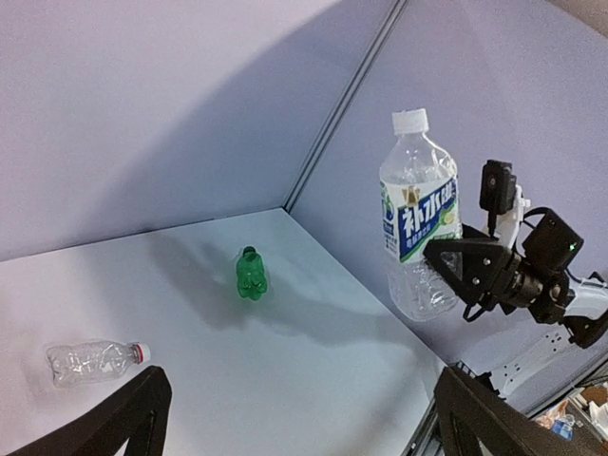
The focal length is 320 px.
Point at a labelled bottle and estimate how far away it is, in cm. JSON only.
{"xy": [419, 173], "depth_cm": 24.8}
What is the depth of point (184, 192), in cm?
69.9
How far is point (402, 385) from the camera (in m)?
0.649
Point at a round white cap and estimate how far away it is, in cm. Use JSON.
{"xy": [144, 351], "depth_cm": 43.0}
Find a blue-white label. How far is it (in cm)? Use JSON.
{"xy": [425, 216], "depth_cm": 25.6}
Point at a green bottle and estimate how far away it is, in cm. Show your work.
Location: (252, 284)
Endpoints: (236, 274), (263, 272)
Size in the image = √((263 − 236)² + (274 − 272)²) = 27 px
Actual size ≈ 5.6 cm
Depth = focal length × actual size / size in the image = 320 × 5.6 / 27 = 66.4 cm
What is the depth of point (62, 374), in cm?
31.3
